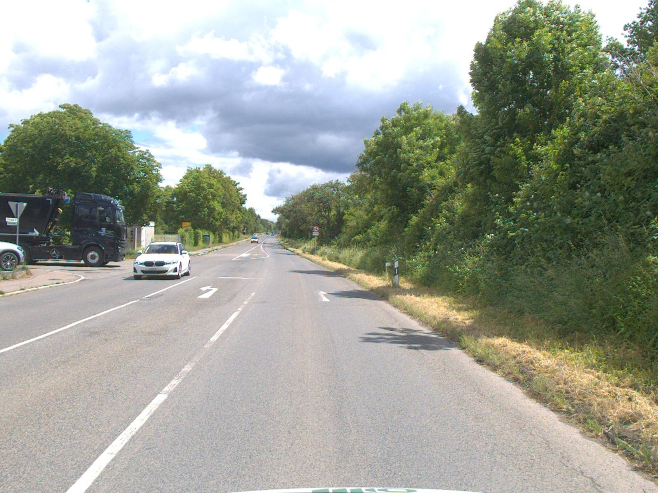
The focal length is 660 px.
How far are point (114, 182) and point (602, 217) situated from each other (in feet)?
128

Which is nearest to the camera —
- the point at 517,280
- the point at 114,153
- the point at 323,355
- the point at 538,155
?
the point at 323,355

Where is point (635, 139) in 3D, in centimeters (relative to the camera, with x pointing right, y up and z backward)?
(567, 189, -1224)

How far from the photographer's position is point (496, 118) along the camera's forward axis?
69.6 ft

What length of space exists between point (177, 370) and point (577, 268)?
674 centimetres

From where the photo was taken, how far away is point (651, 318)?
8.42m

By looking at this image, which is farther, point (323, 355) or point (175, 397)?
point (323, 355)

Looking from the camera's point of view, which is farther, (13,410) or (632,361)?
(632,361)

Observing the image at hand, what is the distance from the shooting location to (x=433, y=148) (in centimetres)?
3341

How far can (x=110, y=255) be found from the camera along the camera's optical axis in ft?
117

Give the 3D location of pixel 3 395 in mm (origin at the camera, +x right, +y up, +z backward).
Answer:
(-3197, -1393, -6546)

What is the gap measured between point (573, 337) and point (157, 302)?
10141 millimetres

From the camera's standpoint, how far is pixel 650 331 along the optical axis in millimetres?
8498

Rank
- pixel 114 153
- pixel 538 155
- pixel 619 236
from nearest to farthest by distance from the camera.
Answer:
pixel 619 236, pixel 538 155, pixel 114 153

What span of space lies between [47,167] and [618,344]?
43.8m

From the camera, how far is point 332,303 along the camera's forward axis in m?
17.1

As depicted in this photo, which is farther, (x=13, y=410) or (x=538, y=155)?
(x=538, y=155)

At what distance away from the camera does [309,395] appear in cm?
659

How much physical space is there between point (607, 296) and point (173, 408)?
663 cm

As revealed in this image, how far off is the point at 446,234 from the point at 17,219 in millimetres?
18145

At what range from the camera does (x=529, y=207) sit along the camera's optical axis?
15.0 metres

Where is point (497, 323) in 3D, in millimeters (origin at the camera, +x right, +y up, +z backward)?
(3071, -1332, -12088)

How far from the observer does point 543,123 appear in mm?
22106
